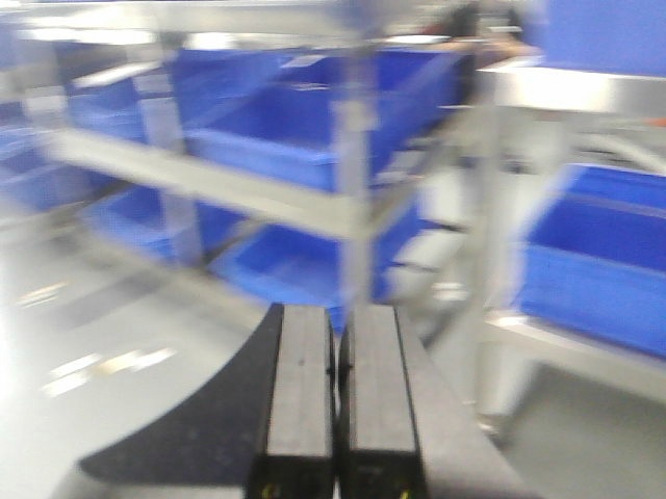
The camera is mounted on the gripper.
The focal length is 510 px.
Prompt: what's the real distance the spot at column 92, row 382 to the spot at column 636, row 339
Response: 1.39 m.

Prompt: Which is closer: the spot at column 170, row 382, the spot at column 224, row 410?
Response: The spot at column 224, row 410.

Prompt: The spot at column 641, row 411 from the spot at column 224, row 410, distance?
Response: 1.49 m.

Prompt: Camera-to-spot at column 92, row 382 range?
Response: 1.53 m.

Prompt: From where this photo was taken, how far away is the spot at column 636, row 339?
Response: 0.91 m.

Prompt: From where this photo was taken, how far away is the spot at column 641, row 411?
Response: 1.26 m.

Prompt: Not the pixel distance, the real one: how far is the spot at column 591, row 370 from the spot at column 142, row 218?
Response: 1.57 m.

